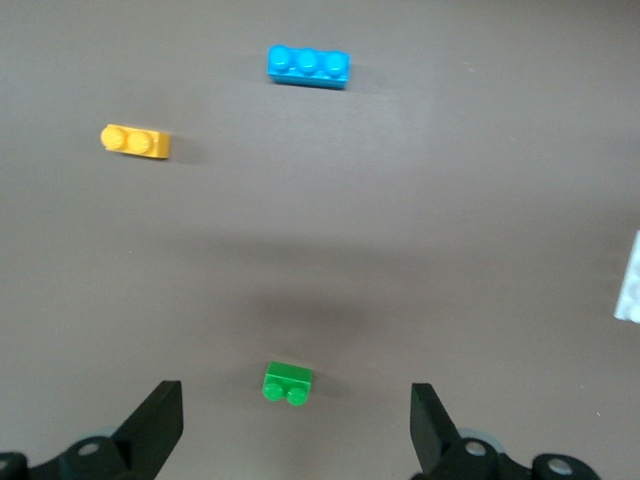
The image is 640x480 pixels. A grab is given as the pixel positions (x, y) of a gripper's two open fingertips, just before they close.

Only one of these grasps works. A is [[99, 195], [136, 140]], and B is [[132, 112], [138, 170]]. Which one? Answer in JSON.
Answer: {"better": "B", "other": "finger_hits_object"}

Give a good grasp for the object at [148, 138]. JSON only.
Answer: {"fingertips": [[137, 162], [140, 121]]}

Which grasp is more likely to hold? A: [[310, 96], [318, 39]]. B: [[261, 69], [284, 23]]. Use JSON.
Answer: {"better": "A", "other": "slips"}

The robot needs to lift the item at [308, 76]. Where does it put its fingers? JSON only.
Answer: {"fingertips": [[307, 90], [311, 46]]}

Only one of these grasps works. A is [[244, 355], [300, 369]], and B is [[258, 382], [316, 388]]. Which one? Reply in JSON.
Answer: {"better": "B", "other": "slips"}

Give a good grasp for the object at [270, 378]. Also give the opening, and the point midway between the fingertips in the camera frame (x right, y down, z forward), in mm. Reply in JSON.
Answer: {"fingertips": [[261, 381], [316, 385]], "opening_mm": 78, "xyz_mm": [-48, 195, 544]}

